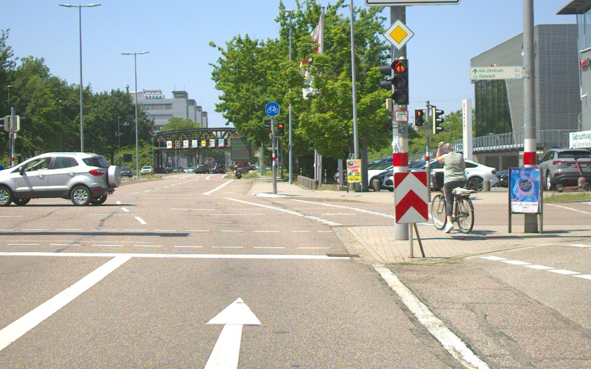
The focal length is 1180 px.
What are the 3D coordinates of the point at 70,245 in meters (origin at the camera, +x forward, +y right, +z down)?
(19.74, -3.75, 1.01)

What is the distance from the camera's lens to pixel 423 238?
2167 cm

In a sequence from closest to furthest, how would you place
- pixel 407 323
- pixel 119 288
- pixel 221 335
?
pixel 221 335, pixel 407 323, pixel 119 288

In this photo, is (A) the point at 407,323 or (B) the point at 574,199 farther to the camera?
(B) the point at 574,199

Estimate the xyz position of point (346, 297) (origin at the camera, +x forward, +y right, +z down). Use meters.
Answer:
(13.14, 0.56, 1.25)

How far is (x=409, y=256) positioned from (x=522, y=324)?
6.61 meters

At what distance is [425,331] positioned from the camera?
34.9ft

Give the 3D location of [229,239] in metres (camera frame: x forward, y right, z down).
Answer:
(21.59, -1.21, 0.99)

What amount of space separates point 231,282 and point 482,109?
43.8 m

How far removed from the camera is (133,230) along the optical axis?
23336mm

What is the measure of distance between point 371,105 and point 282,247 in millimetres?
29692

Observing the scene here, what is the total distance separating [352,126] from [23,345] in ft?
126

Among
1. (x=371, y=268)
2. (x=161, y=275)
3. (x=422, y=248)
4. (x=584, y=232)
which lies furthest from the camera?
(x=584, y=232)

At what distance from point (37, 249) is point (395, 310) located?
8296 mm

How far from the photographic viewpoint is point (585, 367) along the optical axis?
9163mm

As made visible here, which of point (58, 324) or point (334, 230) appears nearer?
point (58, 324)

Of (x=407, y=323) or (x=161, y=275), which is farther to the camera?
(x=161, y=275)

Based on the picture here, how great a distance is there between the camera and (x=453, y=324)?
11220 millimetres

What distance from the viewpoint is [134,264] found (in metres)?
16.6

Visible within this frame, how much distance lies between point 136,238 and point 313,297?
8965 mm

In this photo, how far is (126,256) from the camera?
17669mm

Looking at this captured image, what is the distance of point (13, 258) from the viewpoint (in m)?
17.2

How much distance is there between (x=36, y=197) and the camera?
119 ft
